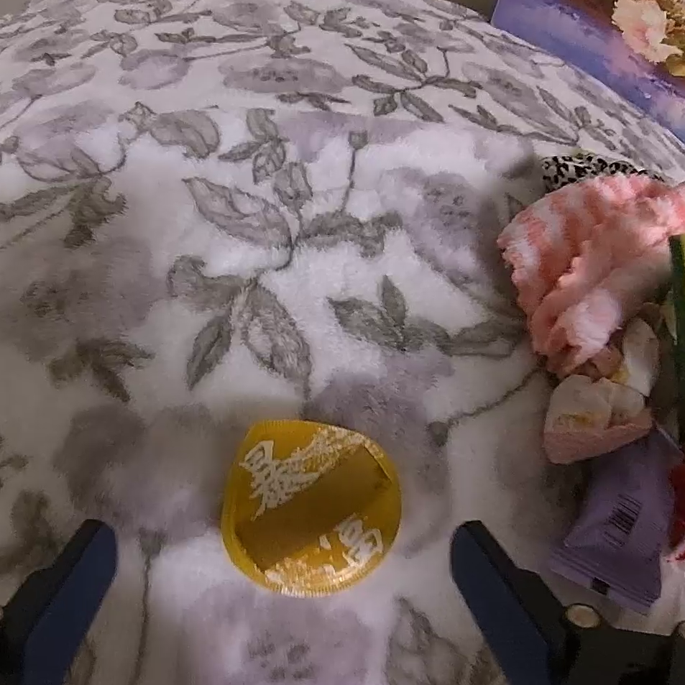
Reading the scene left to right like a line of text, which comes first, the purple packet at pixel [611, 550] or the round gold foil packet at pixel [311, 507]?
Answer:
The round gold foil packet.
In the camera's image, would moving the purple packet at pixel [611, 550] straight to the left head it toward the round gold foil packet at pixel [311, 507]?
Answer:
Yes.
